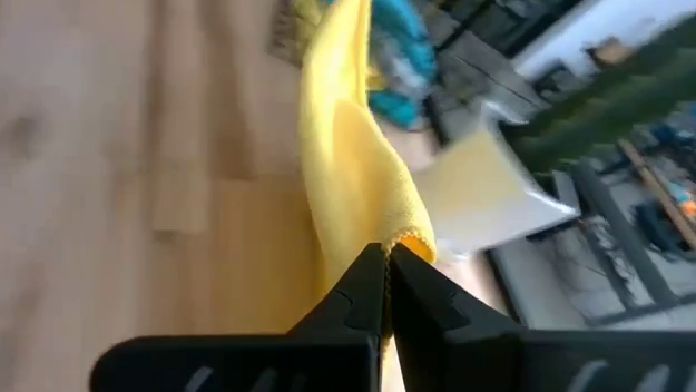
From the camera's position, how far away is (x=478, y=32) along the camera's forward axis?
14.008 feet

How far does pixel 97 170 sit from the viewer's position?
0.239m

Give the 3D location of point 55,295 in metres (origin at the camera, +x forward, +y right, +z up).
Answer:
(0.193, -0.157, -0.053)

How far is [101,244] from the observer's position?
21.9 centimetres

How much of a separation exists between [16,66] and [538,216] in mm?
436

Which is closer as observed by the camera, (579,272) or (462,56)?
(579,272)

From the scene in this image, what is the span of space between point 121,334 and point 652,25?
4.923 metres

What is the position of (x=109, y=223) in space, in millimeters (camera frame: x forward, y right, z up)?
(228, -151, -17)

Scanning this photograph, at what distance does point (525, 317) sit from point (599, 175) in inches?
132.82

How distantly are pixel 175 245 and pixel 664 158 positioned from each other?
3.660 m

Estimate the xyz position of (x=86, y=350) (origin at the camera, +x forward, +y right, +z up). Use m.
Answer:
(0.190, -0.138, -0.081)

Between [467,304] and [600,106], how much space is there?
32.8 cm

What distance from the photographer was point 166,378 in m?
0.036

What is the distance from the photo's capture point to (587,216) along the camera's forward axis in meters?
2.804

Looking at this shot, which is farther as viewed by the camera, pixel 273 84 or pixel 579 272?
pixel 579 272

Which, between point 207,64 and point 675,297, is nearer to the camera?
point 207,64

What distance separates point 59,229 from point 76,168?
0.044 m

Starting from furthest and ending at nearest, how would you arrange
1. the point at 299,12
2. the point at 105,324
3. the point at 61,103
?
1. the point at 299,12
2. the point at 61,103
3. the point at 105,324

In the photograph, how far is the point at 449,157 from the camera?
38.0cm

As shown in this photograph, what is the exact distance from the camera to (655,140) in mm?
2850

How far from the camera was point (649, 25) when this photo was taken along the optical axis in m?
3.538

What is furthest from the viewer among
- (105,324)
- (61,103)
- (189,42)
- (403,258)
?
(189,42)

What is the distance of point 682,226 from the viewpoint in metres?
2.472
